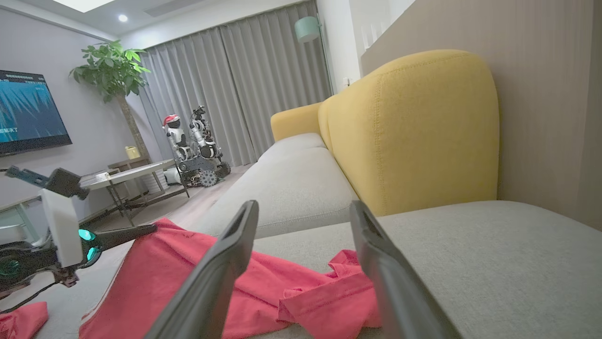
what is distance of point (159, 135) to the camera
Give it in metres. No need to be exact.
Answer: 3.76 m
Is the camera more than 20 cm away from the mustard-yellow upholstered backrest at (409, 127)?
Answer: Yes
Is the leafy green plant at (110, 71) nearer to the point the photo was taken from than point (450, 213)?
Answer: No
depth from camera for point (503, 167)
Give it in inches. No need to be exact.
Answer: 21 in
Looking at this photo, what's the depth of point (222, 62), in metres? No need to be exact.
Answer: 3.42 m
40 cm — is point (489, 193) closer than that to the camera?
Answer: No
